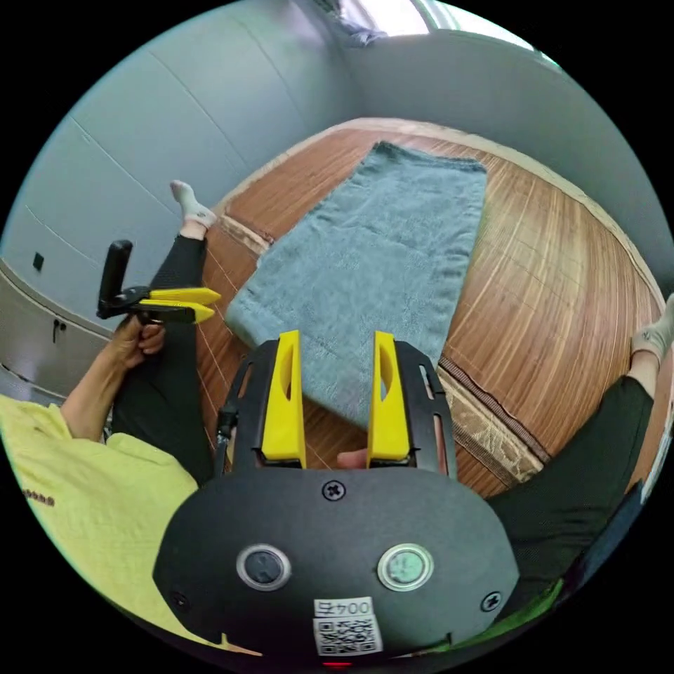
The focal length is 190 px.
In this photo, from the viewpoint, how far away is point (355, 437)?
19.3 cm

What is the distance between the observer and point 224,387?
0.912 feet

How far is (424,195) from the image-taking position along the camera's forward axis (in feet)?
0.814

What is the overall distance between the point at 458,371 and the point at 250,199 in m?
0.641

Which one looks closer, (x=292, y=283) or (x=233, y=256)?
(x=292, y=283)

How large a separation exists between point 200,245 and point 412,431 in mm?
628

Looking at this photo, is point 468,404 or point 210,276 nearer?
point 468,404

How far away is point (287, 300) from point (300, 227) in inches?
5.96

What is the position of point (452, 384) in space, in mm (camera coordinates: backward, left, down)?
(-181, -121, 45)

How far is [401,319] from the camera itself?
202mm

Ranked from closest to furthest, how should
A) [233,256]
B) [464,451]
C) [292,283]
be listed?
[464,451] < [292,283] < [233,256]

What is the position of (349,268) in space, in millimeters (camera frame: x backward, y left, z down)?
(-245, -17, -96)

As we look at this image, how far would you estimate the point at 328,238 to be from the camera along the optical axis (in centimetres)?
27.6

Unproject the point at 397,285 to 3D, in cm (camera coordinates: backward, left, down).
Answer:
(-21.8, -7.1, -6.6)

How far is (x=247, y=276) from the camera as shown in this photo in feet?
1.076

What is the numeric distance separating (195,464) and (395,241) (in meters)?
0.437

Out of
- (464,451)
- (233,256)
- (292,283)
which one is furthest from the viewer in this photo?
(233,256)

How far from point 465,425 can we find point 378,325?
14.1 cm

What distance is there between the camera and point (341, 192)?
0.295 m

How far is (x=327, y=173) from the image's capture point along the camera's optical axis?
379mm

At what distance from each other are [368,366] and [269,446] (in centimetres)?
14.4

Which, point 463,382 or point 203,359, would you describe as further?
point 203,359

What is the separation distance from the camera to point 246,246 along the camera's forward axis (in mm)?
365
